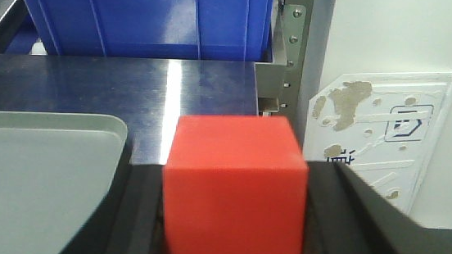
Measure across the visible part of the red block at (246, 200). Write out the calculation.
Actual size ≈ 3.1 cm
Endpoints: (164, 200), (305, 200)
Size in pixels = 305 - 164 = 141 px
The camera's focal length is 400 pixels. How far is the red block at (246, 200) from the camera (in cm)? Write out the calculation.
Distance = focal length * actual size / size in pixels = 400 * 3.1 / 141 = 8.8 cm
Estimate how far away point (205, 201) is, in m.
0.09
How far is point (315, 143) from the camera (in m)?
0.90
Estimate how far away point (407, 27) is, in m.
0.77
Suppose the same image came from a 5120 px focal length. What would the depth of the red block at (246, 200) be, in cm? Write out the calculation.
Distance = focal length * actual size / size in pixels = 5120 * 3.1 / 141 = 112.6 cm
